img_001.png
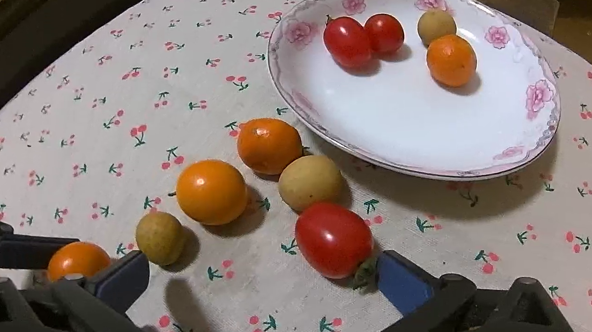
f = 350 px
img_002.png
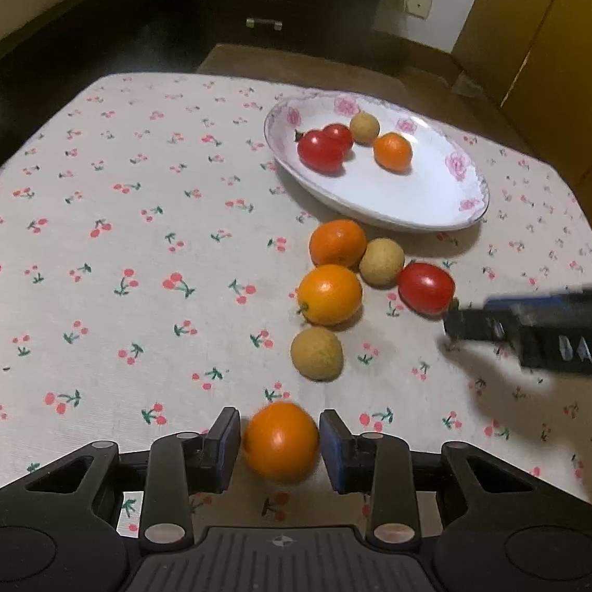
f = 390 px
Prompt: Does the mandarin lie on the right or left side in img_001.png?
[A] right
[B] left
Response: [A]

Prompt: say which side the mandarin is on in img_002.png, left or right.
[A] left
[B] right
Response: [B]

